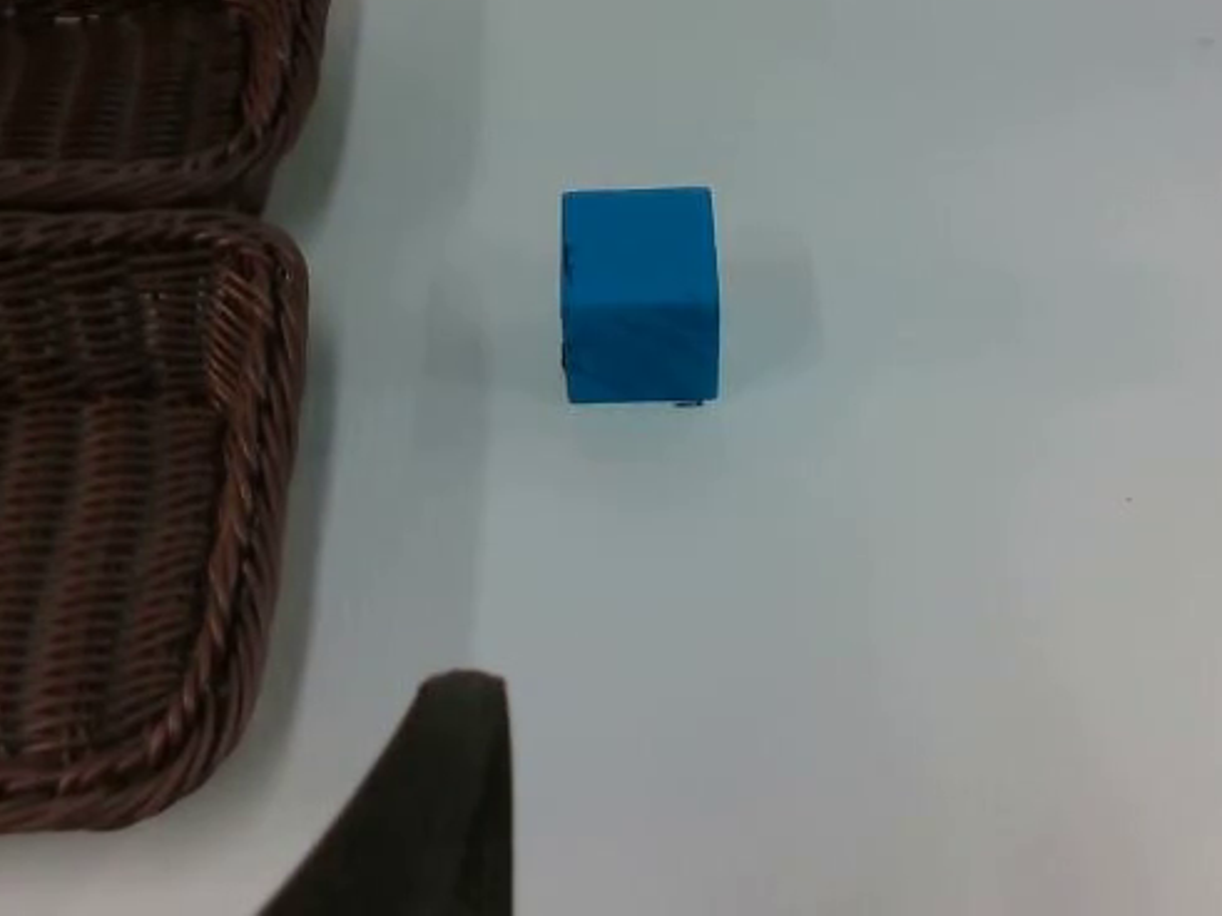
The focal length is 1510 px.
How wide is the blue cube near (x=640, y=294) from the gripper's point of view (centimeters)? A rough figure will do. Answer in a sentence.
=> From the image, the width of the blue cube near (x=640, y=294) is estimated at 5 cm.
